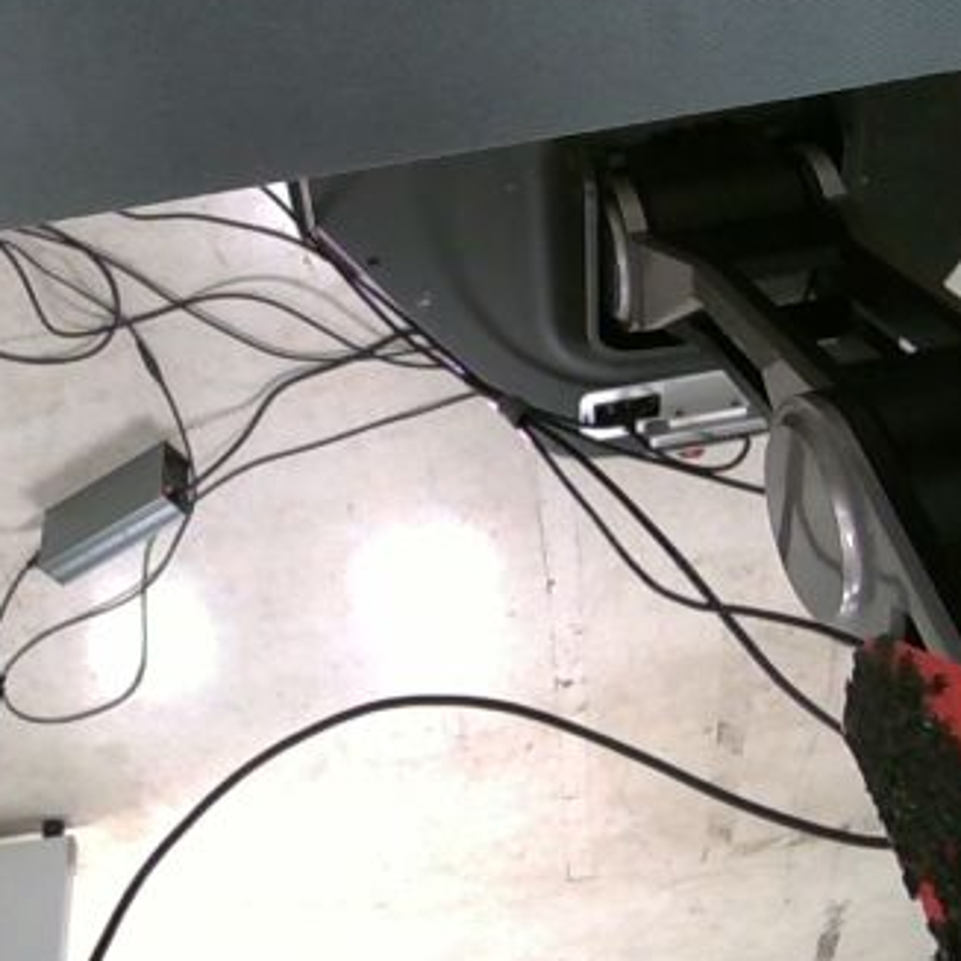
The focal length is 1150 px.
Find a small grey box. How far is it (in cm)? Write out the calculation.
Position in the image: (139, 498)
Edge pixels: (40, 554), (188, 470)
Span in the image = √((188 − 40)² + (554 − 470)²) = 170 px
Real span ≈ 23.6 cm
Depth = focal length × real span / span in the image = 1150 × 23.6 / 170 = 159.6 cm
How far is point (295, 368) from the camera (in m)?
1.488
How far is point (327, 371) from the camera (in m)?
1.496
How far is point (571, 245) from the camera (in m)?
0.958
